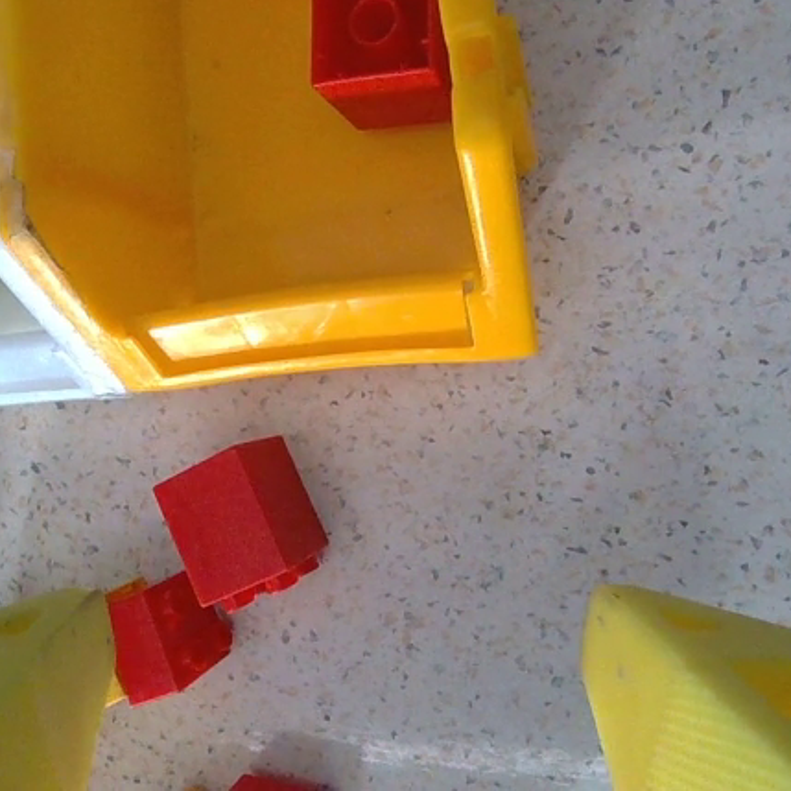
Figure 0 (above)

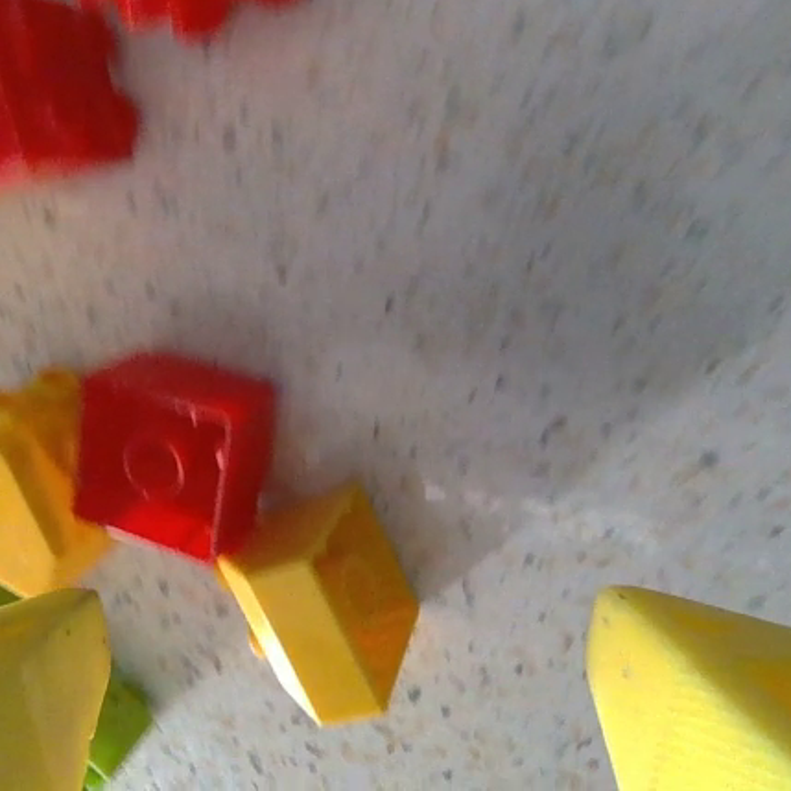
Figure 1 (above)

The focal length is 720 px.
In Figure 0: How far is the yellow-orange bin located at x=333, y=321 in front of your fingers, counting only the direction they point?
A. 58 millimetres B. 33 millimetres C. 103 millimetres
C

